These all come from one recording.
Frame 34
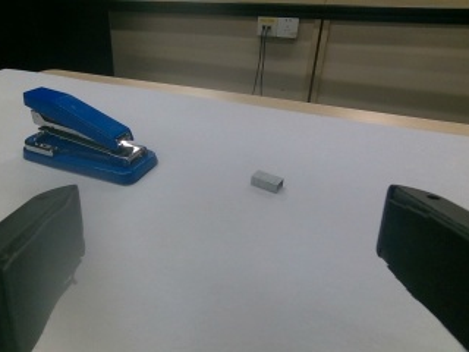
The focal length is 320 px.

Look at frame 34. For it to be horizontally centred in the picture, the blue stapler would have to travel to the right.
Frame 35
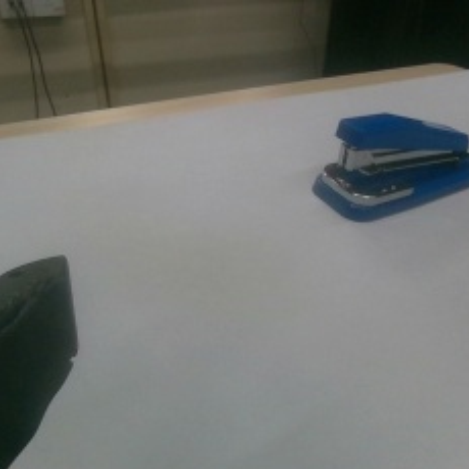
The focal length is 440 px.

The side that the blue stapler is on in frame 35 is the right.
